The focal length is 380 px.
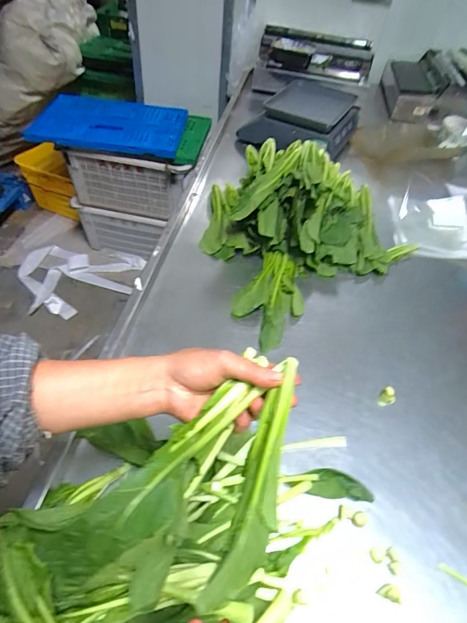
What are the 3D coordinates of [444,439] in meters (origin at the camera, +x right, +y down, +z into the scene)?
(0.352, 0.213, 0.625)

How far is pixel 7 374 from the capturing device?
0.331 m

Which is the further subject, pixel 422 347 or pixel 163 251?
pixel 163 251

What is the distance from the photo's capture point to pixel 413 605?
476 millimetres

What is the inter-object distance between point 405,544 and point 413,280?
1.826 ft

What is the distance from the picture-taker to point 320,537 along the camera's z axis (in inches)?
20.42

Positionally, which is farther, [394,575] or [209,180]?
[209,180]

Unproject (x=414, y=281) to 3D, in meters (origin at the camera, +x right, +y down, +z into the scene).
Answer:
(0.419, -0.070, 0.871)

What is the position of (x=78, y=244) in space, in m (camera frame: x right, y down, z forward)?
(-0.860, -0.371, 2.095)

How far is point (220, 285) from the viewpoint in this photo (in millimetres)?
838

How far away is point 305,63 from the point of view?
1.535 m

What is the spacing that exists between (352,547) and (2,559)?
42.4 cm

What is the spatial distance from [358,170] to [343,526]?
43.62 inches

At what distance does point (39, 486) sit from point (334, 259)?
0.714 metres

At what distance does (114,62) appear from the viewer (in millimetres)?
2103

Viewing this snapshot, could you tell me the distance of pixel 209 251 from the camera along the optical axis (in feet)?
2.953

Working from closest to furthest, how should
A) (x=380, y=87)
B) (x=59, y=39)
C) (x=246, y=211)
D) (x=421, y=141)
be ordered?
(x=246, y=211)
(x=421, y=141)
(x=380, y=87)
(x=59, y=39)

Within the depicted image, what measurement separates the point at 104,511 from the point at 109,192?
173.4 centimetres

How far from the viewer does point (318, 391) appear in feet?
2.218

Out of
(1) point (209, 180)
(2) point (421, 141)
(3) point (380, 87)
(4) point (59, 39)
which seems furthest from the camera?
(4) point (59, 39)

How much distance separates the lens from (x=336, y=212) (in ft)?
2.940

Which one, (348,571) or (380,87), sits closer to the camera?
(348,571)

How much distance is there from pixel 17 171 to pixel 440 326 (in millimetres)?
2286
